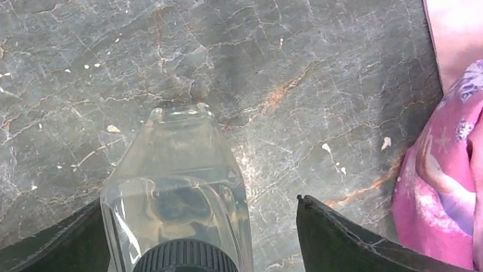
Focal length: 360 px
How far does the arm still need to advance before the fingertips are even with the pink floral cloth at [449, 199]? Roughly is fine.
Roughly 4 cm.
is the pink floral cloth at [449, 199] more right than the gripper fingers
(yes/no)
Yes.
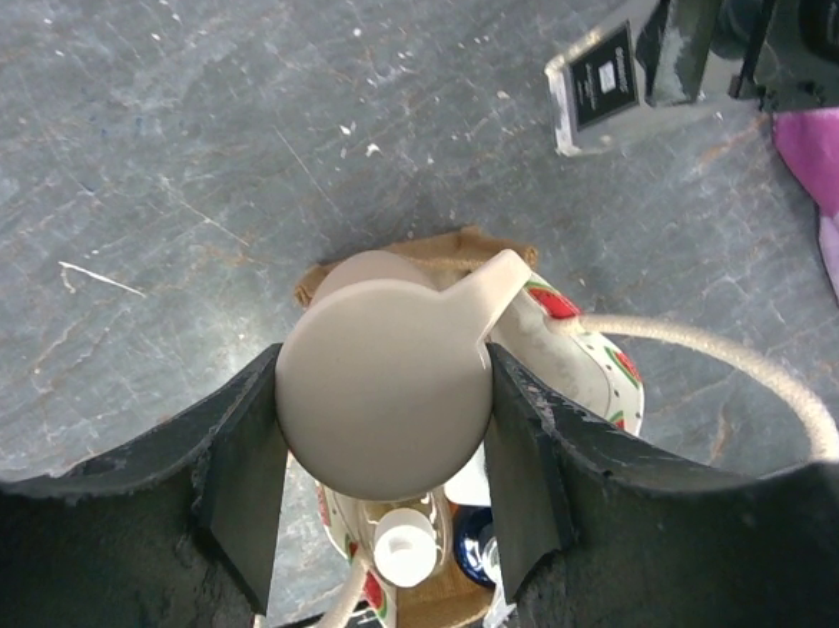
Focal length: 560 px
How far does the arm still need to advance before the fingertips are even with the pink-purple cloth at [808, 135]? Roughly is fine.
Roughly 26 cm.
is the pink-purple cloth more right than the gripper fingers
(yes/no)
Yes.
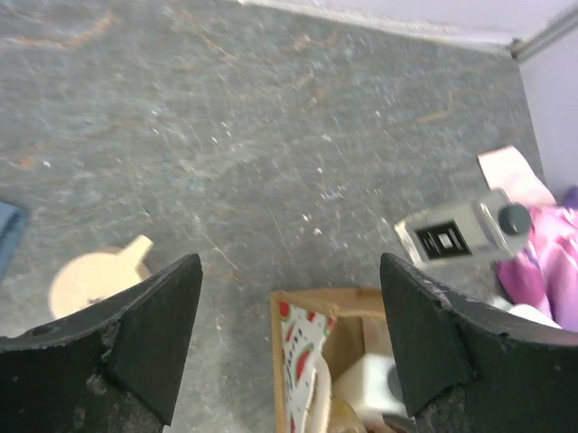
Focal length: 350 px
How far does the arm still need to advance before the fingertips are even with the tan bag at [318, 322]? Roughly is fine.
Roughly 5 cm.
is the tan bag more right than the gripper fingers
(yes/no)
Yes.
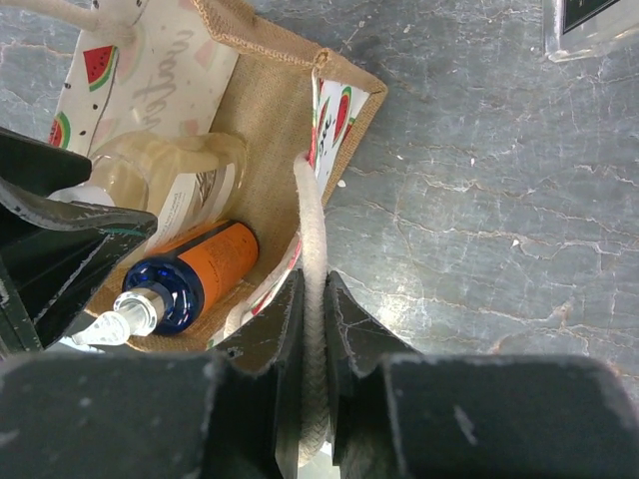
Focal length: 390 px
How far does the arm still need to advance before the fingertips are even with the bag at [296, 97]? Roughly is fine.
Roughly 22 cm.
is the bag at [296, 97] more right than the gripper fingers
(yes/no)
No.
